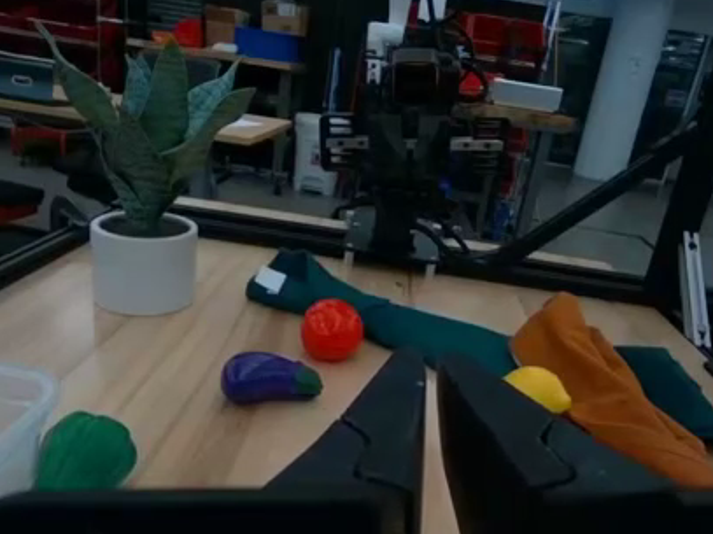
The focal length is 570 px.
larger camera distance the surface at <205, 415> or the surface at <614, 216>: The surface at <614, 216>.
sensor-to-surface at <517, 93> distance: 2.22 metres.
3D dist the surface at <614, 216> to the surface at <205, 415>: 4.52 metres.
further back: the surface at <398, 233> or the surface at <268, 2>: The surface at <268, 2>.
depth to the surface at <216, 238>: 0.78 metres.
